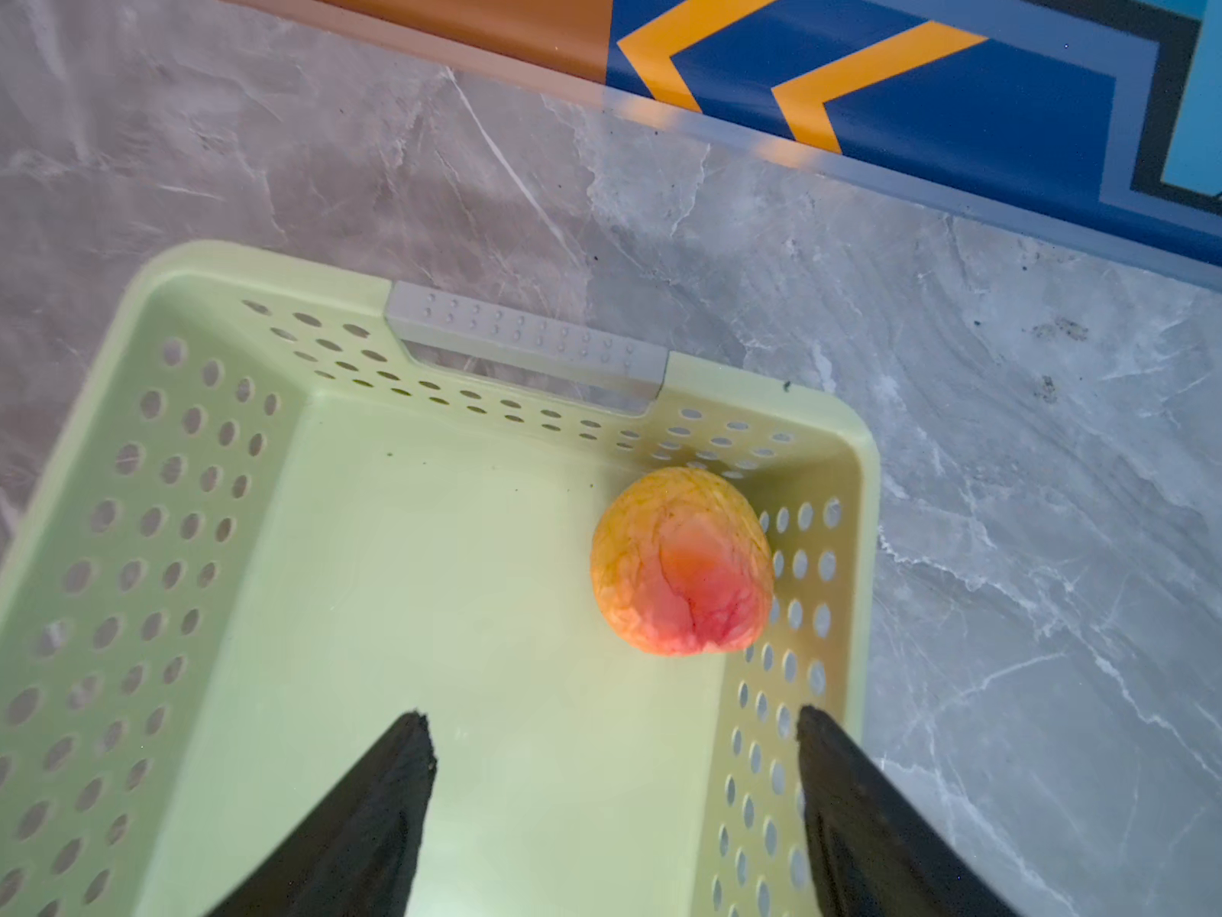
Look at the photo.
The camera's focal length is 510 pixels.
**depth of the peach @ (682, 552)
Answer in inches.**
6.1 in

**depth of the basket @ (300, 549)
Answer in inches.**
7.9 in

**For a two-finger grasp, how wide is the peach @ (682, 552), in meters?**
0.058 m

